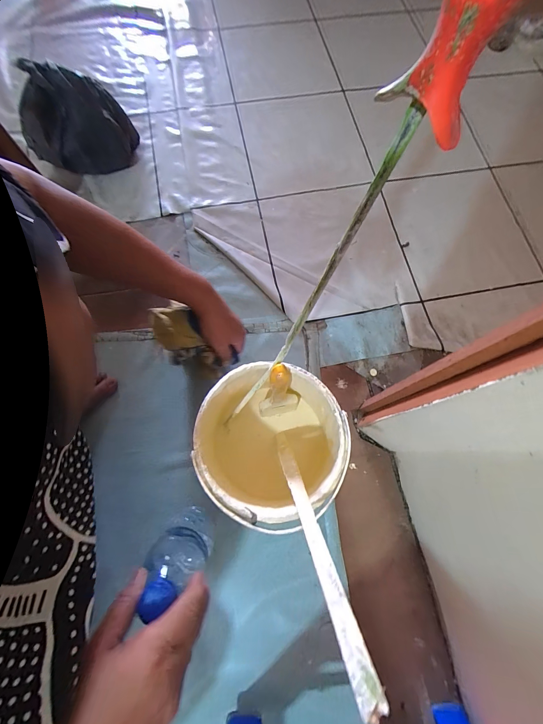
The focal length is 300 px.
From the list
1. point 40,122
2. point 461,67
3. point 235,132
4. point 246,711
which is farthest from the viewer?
point 235,132

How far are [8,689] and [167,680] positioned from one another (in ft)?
0.324

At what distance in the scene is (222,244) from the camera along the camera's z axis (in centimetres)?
62.7

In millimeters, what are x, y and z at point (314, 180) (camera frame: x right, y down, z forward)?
(99, -413, 680)

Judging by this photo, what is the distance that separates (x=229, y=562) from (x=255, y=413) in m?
0.239

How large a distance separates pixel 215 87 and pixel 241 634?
43.59 inches

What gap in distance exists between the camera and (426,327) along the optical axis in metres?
0.584

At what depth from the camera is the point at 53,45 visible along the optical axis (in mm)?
691

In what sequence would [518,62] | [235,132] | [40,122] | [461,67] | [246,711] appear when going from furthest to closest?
[518,62]
[235,132]
[40,122]
[246,711]
[461,67]

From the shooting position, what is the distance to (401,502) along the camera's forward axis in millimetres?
508

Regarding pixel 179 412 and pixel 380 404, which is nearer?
pixel 380 404

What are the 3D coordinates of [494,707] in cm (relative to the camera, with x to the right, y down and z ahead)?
(28.1, 43.4, 37.5)

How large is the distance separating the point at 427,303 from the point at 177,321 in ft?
1.618

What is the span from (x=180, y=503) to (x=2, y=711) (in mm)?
332

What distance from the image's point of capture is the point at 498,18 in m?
0.113

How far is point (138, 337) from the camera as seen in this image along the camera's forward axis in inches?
22.62

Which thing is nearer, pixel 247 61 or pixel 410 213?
pixel 410 213

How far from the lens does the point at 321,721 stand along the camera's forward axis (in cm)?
42.3

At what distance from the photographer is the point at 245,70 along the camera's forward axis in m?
0.754

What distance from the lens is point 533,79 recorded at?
73.7 cm

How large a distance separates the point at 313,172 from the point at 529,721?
3.052ft

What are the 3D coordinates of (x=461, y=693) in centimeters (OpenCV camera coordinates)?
(27.0, 47.1, 42.3)

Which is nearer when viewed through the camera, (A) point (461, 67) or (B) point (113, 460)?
(A) point (461, 67)
